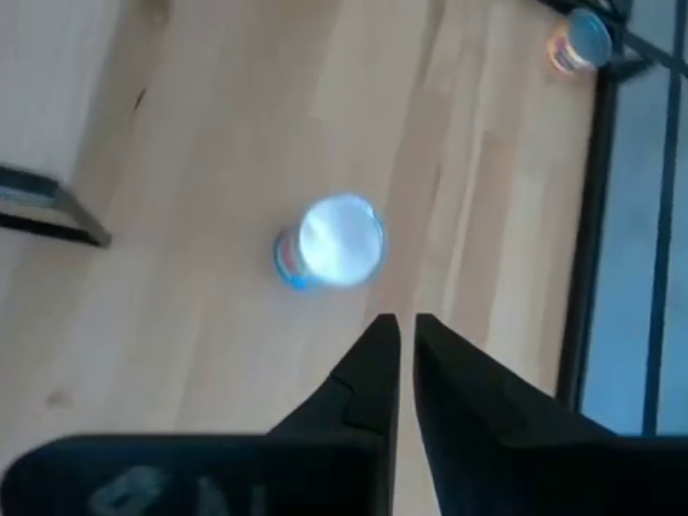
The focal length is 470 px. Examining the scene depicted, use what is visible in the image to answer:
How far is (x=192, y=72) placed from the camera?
41.1 centimetres

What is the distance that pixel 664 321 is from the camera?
175.0 cm

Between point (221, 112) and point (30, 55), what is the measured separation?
0.188 m

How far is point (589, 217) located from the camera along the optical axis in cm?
53.7

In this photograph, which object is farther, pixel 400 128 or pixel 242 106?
pixel 400 128

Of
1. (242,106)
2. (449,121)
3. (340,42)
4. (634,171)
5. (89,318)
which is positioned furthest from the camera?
(634,171)

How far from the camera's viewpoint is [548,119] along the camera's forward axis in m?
0.541

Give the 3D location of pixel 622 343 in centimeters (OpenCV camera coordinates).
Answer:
(99.0, 30.2, 162.2)

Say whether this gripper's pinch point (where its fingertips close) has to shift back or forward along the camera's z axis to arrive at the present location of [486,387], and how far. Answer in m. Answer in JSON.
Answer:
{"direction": "back", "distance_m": 0.041}

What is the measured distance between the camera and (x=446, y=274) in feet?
1.562

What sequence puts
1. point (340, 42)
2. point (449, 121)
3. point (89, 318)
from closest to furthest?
point (89, 318), point (340, 42), point (449, 121)

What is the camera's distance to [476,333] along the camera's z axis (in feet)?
1.579

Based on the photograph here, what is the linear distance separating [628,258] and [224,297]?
5.588 feet

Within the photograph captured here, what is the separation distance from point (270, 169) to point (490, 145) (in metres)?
0.249

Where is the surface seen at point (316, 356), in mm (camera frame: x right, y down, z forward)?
(-25, 89, 424)

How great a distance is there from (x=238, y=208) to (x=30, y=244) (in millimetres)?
161

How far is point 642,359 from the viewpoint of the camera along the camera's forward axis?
164.3cm

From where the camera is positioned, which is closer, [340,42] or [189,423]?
[189,423]

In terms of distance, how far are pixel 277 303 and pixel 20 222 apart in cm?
20.8

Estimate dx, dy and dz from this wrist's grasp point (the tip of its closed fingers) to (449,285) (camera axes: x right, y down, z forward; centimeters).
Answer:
(9.5, 1.1, 36.7)

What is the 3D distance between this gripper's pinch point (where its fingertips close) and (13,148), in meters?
0.225

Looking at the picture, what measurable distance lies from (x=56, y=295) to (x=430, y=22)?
449mm

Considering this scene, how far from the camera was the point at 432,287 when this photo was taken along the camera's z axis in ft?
1.540

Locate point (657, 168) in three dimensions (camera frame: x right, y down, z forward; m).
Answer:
(1.219, -0.349, 1.764)

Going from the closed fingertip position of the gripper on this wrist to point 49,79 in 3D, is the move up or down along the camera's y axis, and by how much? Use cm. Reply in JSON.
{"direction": "up", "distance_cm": 10.9}

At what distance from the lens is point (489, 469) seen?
0.057 meters

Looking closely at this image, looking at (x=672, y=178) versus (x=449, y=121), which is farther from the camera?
(x=672, y=178)
